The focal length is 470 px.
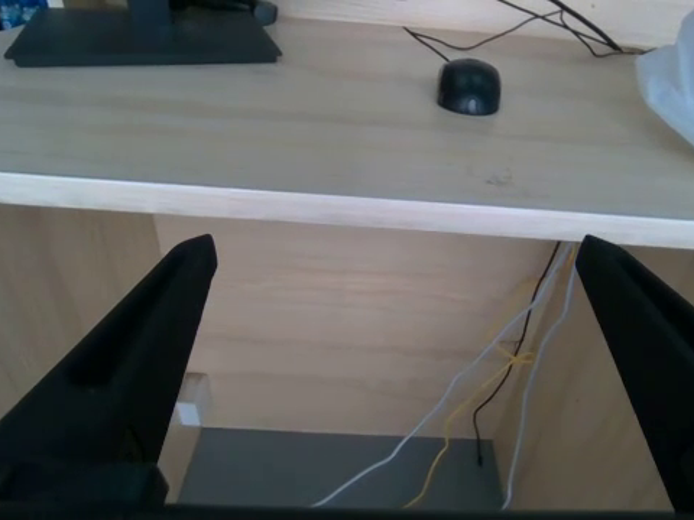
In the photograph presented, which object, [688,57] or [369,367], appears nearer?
[688,57]

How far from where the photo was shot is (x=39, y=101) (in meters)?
0.342

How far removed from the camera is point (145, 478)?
0.216 ft

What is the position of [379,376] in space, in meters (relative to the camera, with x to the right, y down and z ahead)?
(0.069, 0.255, 1.017)

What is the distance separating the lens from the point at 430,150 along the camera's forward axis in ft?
1.012

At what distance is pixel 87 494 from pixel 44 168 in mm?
252

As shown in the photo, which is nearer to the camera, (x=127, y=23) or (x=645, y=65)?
(x=645, y=65)

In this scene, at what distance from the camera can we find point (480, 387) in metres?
1.001

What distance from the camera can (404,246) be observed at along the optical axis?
81.5 cm

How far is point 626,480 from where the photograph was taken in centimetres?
62.8

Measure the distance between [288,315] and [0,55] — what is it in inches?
23.84

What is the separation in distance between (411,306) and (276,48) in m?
0.568

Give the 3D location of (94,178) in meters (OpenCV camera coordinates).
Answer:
(-0.136, -0.044, 0.257)

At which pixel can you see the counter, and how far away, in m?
[266,145], 0.303 m

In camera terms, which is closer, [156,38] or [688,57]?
[688,57]

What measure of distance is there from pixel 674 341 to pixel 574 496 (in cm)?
82.8

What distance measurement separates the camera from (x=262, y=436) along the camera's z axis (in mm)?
1118

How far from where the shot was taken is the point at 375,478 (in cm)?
105.1
